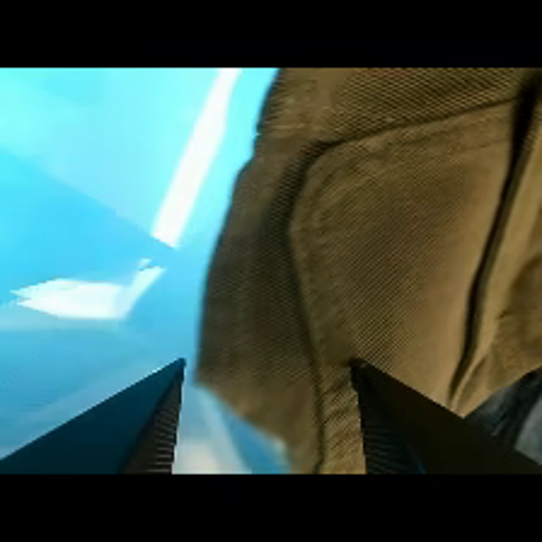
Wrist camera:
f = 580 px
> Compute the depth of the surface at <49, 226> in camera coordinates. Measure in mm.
About 140 mm.
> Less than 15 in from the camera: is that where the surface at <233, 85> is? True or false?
True.
